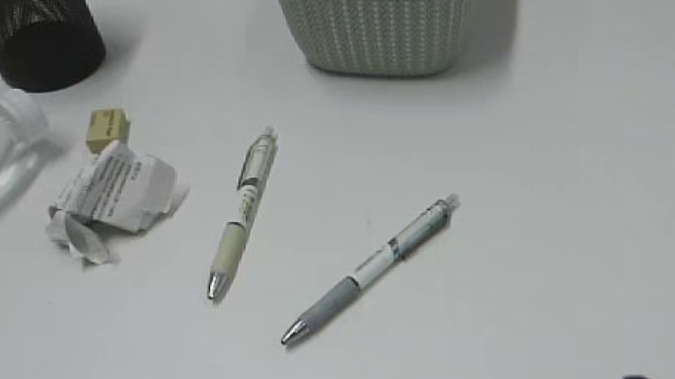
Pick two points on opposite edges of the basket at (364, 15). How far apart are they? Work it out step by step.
Actual size ≈ 13.0 cm
Edge pixels: (286, 17), (474, 17)
Size in pixels = 474 − 286 = 188 px
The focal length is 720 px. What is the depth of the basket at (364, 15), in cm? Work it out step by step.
Depth = focal length × actual size / size in pixels = 720 × 13.0 / 188 = 49.8 cm
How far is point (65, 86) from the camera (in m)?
0.535
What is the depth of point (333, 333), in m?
0.397
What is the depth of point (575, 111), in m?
0.508
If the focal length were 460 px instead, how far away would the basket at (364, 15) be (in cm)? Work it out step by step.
Depth = focal length × actual size / size in pixels = 460 × 13.0 / 188 = 31.8 cm
